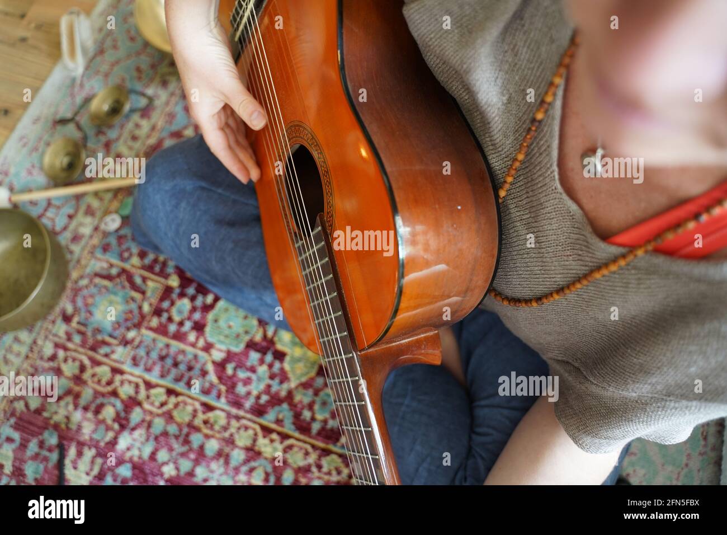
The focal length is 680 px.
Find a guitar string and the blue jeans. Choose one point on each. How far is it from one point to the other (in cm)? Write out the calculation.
Guitar string: pixel (313, 249), depth ≈ 59.9 cm
Blue jeans: pixel (244, 277), depth ≈ 76.7 cm
Gap across the image ≈ 9.4 cm
Depth gap = 76.7 - 59.9 = 16.8 cm
Straight-line distance = √(gap across the image² + depth gap²) = √(9.4² + 16.8²) = 19.3 cm
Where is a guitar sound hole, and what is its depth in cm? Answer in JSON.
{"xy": [303, 188], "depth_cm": 62.7}
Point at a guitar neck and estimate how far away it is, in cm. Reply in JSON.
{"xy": [344, 365], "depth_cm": 60.2}
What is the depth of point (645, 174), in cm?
44.8
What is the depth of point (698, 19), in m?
0.35
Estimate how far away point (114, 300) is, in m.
0.91
